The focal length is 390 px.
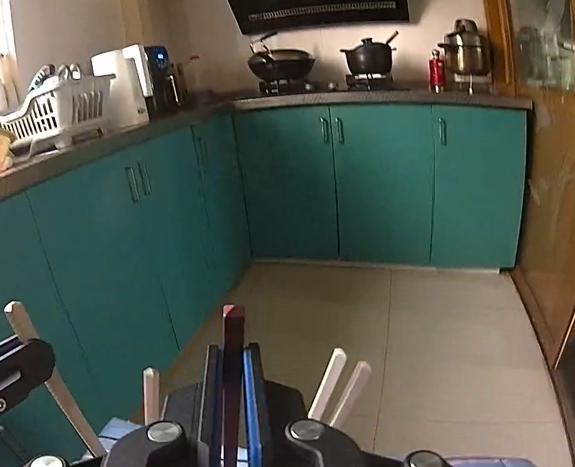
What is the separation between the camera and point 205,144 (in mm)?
1405

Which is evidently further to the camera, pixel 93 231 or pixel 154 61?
pixel 154 61

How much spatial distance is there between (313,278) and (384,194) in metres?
0.492

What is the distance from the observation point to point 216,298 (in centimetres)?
153.6

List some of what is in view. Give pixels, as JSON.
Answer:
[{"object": "dark red chopstick", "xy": [232, 335]}]

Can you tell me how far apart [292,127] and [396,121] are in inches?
17.23

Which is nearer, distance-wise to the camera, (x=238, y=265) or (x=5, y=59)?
(x=5, y=59)

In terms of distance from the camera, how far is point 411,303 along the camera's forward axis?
1499 millimetres

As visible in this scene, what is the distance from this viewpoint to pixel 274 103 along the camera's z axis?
1580mm

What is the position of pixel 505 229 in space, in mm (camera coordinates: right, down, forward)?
(985, -33, 1545)

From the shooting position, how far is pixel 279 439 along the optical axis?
81 millimetres

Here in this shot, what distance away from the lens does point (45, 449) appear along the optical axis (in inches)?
25.47

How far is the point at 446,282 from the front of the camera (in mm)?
1621

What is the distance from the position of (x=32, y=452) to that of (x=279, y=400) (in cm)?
86.9

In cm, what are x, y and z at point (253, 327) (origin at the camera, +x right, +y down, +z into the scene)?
(-12.4, 35.6, 143.3)

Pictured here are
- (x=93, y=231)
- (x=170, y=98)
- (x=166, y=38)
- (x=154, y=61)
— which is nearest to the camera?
(x=93, y=231)

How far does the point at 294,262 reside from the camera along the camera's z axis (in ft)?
6.198

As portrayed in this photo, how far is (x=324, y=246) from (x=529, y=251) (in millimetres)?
959
